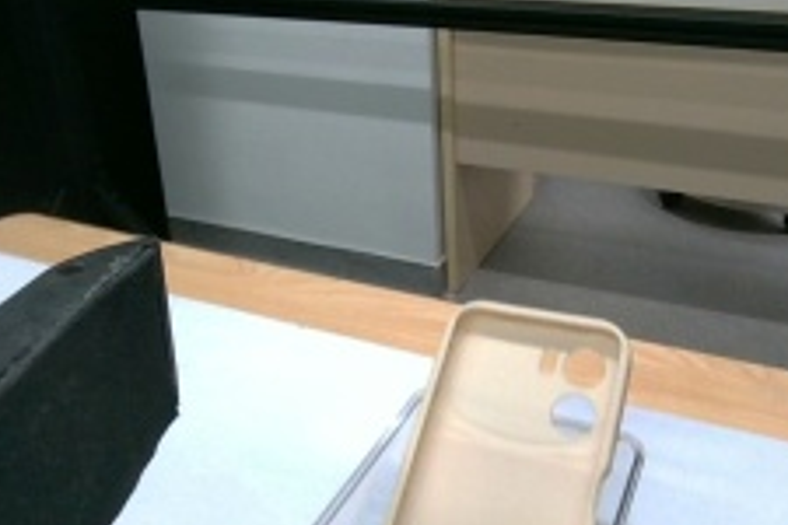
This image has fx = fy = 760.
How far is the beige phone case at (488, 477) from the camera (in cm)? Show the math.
Physical span ~ 7.6 cm
Edge pixels: (409, 462), (598, 500)
Span in pixels = sqrt((598 - 409)**2 + (500 - 462)**2) = 193 px
Depth = focal length * physical span / span in pixels = 760 * 7.6 / 193 = 29.9 cm
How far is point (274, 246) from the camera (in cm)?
190.2
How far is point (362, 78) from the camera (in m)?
1.610
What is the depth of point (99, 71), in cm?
154.0
